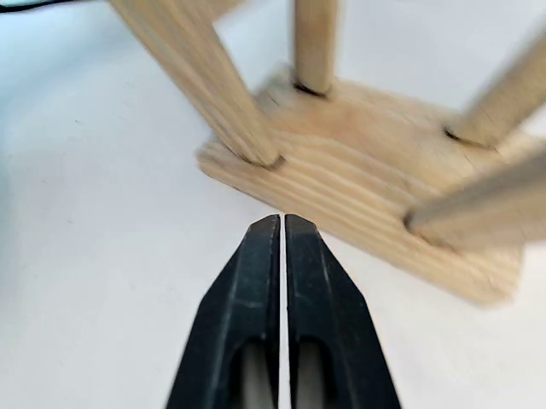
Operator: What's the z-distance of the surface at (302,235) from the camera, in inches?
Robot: Approx. 3.1 in.
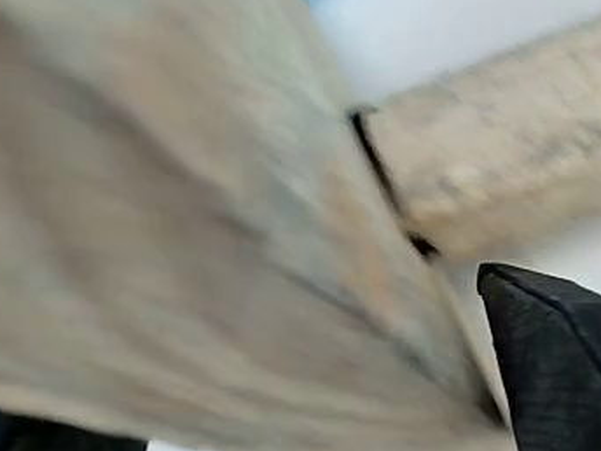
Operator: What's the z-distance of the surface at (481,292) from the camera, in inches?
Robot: Approx. 3.2 in.
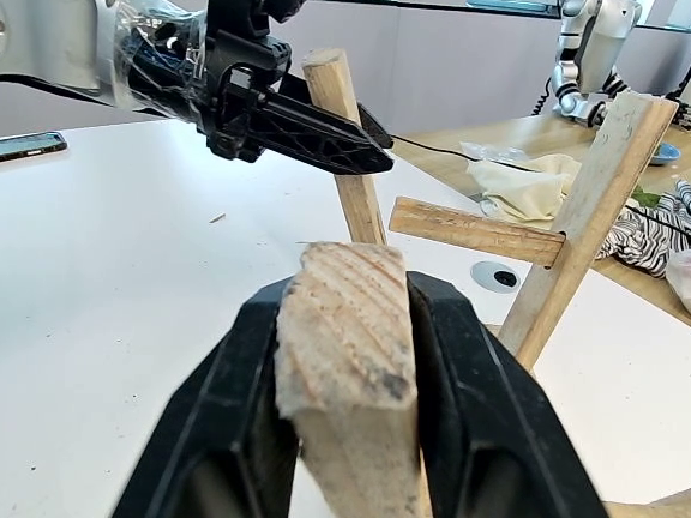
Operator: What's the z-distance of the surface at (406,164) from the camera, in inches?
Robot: Approx. 26.9 in.
